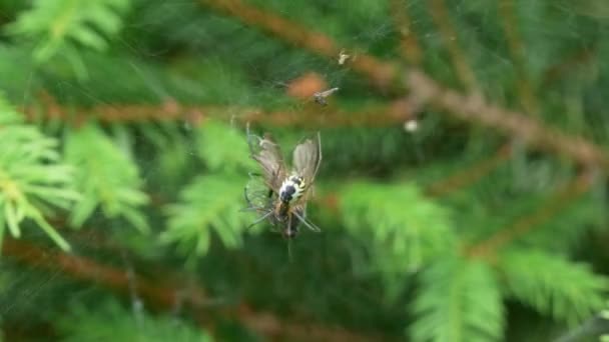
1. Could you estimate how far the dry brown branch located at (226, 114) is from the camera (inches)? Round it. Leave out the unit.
13
